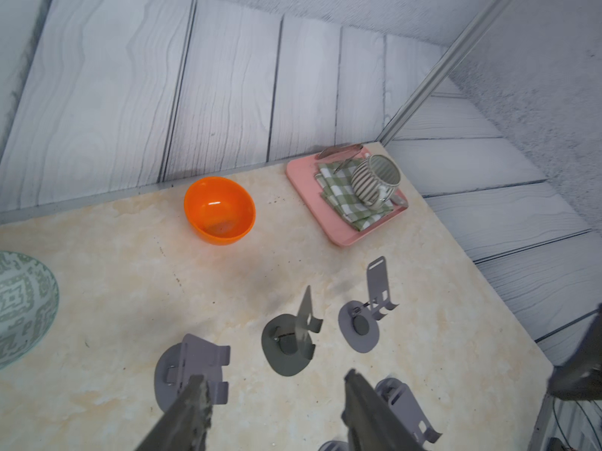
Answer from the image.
Exceeds 20cm in width: the orange bowl located at (218, 202)? Answer yes or no.
no
